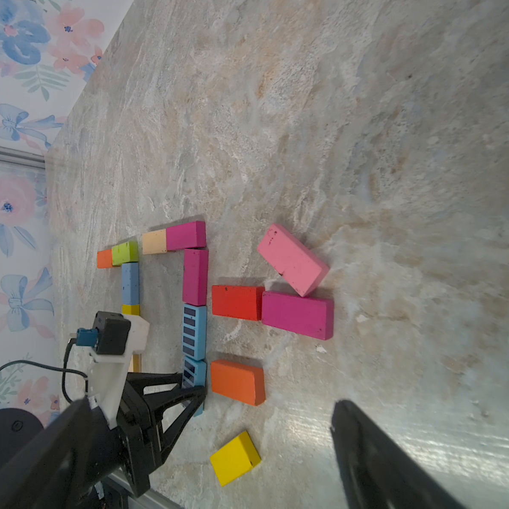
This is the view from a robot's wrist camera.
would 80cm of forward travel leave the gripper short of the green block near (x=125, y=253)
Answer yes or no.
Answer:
no
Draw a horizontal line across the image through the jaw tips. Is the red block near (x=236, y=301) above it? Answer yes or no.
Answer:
Yes.
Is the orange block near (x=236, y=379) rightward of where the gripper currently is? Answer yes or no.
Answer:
yes
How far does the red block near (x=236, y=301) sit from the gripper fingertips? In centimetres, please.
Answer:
Around 20cm to the red block near (x=236, y=301).
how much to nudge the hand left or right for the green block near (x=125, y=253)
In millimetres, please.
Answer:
Around 149mm left.
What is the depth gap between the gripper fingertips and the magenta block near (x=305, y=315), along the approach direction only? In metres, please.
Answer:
0.13m or so.
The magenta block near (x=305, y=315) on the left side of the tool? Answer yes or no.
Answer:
no
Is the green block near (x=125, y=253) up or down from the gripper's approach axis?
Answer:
It's down in the gripper's frame.
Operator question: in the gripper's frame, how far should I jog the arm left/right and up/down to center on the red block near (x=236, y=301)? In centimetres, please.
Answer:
Move the gripper 2cm right and 8cm down.
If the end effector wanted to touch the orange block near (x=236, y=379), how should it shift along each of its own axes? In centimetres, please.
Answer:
Go 2cm right, 15cm down and 14cm forward.
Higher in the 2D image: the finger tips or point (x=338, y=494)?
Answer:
In the 2D image, the finger tips appear higher than point (x=338, y=494).
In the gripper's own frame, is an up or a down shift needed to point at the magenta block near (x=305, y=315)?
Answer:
It's down in the gripper's frame.
